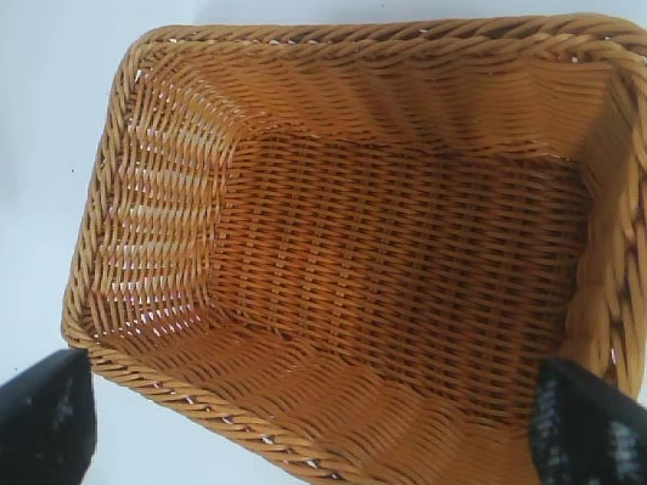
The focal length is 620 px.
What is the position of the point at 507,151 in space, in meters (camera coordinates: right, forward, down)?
(0.090, 0.313, -0.045)

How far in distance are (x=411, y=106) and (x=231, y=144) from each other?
14.3cm

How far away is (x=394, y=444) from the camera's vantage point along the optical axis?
0.273 m

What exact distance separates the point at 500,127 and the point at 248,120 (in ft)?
0.536

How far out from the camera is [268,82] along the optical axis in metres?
0.333

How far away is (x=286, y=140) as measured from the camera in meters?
0.388

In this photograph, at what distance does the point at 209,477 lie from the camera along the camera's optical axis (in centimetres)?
40.3

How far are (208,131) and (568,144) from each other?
0.209 meters

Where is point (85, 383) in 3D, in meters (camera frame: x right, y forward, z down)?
(-0.044, 0.118, 0.026)

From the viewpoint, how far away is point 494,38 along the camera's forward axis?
234 mm

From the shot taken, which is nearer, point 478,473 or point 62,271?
point 478,473

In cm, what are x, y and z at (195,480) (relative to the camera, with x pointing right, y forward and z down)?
(-8.2, 40.9, 15.2)

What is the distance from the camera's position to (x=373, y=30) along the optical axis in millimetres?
267

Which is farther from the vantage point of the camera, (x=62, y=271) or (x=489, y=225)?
(x=62, y=271)

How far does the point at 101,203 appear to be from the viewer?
35.1 cm

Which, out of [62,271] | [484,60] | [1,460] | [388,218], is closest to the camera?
[1,460]

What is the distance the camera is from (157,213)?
14.83 inches

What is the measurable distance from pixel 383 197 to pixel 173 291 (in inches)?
5.61

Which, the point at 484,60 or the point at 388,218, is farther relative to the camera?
the point at 388,218

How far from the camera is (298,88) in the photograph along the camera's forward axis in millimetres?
326

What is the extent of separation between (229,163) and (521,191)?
0.183 metres

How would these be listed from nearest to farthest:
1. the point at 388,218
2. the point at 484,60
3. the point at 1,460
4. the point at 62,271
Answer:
the point at 1,460 → the point at 484,60 → the point at 388,218 → the point at 62,271

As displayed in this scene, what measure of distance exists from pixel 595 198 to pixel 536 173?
0.033 meters
